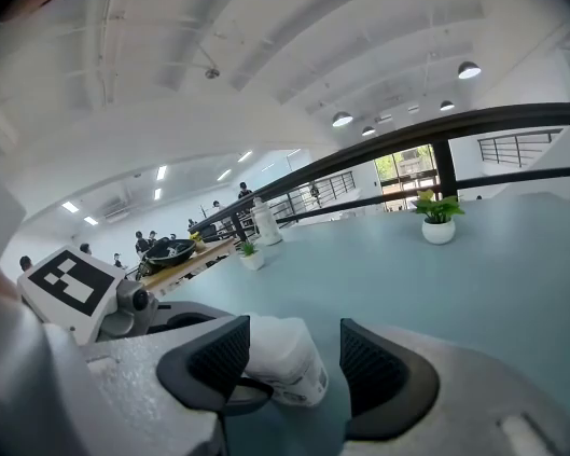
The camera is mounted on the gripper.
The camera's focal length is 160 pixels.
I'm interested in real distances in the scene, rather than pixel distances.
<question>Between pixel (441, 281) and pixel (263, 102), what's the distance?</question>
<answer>around 510 centimeters</answer>
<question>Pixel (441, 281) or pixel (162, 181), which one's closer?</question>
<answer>pixel (441, 281)</answer>
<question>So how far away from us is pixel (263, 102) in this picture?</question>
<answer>around 383 centimeters</answer>
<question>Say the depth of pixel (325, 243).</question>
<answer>around 46 centimeters</answer>
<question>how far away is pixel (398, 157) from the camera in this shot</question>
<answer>around 520 centimeters</answer>
